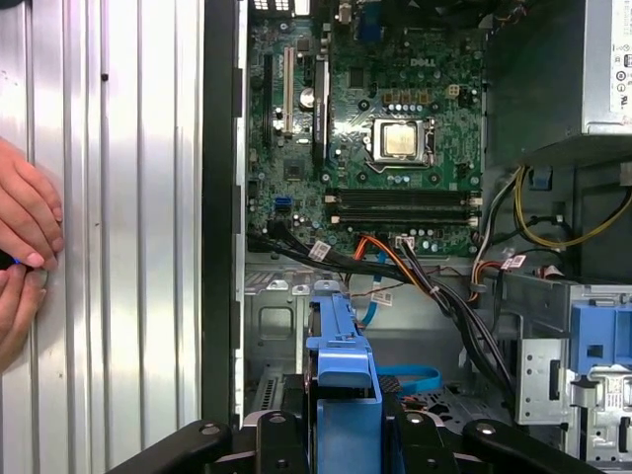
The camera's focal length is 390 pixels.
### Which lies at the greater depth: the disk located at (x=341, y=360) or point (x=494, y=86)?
Point (x=494, y=86).

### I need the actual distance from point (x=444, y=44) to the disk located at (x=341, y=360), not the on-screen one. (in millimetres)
395 mm.

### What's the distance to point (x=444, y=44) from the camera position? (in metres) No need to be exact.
0.41 m.

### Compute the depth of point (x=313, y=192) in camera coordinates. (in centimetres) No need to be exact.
41 cm.

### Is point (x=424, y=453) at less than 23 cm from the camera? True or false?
True.

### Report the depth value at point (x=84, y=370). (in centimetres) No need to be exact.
43 cm.

